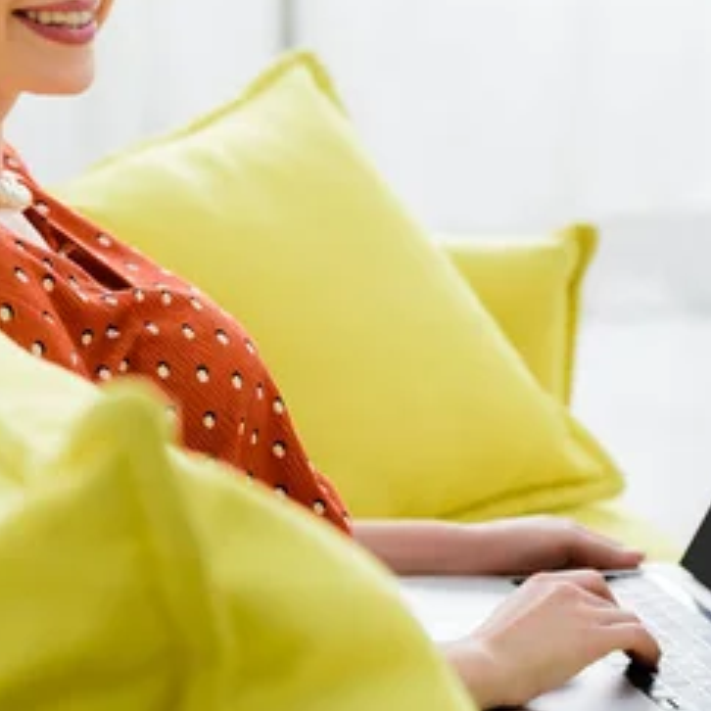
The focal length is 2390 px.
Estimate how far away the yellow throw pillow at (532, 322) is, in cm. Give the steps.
Edges: (569, 225), (569, 405)
Physical size ~ 16.9 cm
Apparent size = 405 - 225 = 180 px
Distance from the camera = focal length * physical size / apparent size = 2390 * 16.9 / 180 = 224.4 cm
